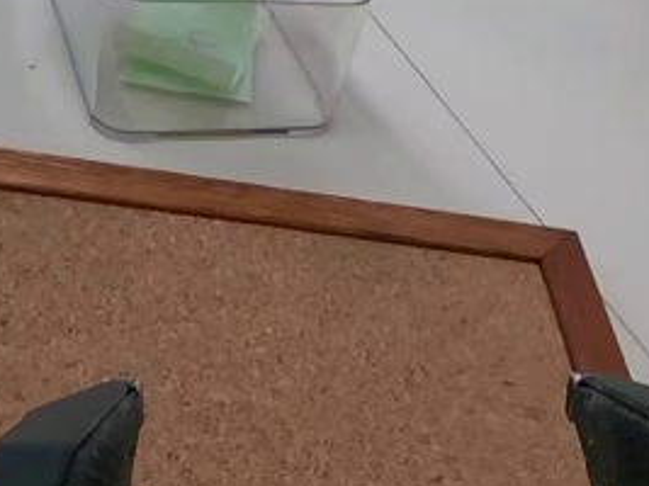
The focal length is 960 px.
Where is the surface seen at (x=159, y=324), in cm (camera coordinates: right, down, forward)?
(-4.7, 2.3, 26.7)

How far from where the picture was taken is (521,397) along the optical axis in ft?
0.92

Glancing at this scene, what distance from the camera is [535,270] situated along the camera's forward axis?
0.33 metres

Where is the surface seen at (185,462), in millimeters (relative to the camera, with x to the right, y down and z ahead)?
(-35, 55, 233)

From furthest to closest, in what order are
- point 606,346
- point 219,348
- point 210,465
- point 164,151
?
1. point 164,151
2. point 606,346
3. point 219,348
4. point 210,465

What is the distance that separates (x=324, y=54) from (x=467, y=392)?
5.75 inches

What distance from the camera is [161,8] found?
32.1 centimetres

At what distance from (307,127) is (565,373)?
0.14 m

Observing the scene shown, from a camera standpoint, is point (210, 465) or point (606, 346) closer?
point (210, 465)

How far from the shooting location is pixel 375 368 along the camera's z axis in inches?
10.83

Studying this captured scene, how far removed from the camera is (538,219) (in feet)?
1.18

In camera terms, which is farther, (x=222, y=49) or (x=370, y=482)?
(x=222, y=49)

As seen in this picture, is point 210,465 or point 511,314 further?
point 511,314

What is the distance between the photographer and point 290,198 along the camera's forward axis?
0.32m

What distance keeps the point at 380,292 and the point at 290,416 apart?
0.06 metres

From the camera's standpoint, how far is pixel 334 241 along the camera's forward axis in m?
0.31

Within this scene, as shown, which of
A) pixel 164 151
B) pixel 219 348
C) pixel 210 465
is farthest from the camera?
pixel 164 151

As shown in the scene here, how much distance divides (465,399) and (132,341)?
3.80 inches

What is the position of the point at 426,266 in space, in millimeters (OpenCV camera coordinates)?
(33, 8, 317)

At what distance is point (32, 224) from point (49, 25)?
125mm

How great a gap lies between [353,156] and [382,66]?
7.1cm

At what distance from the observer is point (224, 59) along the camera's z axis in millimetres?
351

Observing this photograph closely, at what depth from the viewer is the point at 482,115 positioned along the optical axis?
15.89 inches
